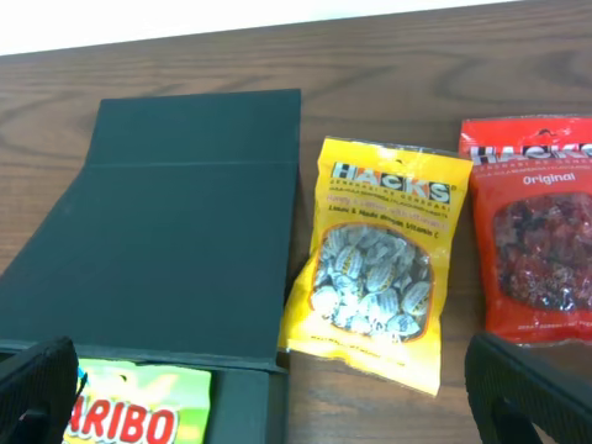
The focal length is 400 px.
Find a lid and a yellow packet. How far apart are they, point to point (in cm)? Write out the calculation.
Lid: at (143, 275), depth ~ 26.3 cm
Yellow packet: at (369, 294), depth ~ 27.0 cm
Offset in the image plane ~ 15.1 cm
Depth offset = 27.0 - 26.3 = 0.7 cm
Distance = sqrt(offset in the image plane**2 + depth offset**2) = sqrt(15.1**2 + 0.7**2) = 15.1 cm
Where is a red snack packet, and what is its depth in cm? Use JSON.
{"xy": [571, 287], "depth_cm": 24.7}
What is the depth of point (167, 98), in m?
0.388
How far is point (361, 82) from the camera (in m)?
0.362
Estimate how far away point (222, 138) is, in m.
0.361
